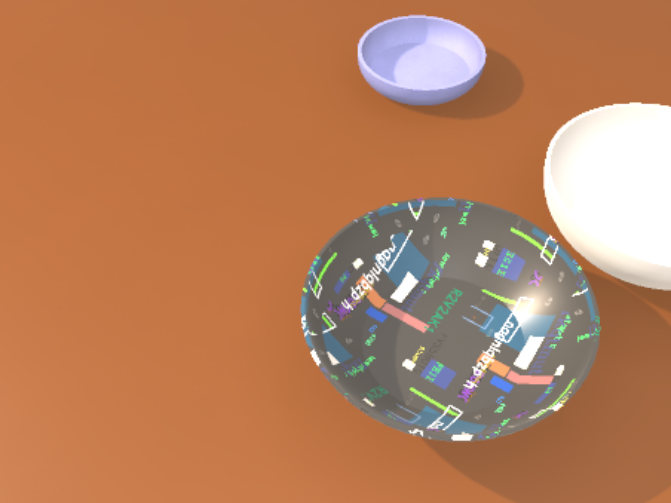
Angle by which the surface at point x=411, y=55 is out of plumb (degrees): 90 deg
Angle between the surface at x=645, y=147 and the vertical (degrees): 34 deg
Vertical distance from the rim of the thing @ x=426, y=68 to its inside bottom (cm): 1.4 cm
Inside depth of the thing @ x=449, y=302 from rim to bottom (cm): 2.5 cm
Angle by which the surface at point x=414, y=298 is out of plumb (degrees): 90 deg
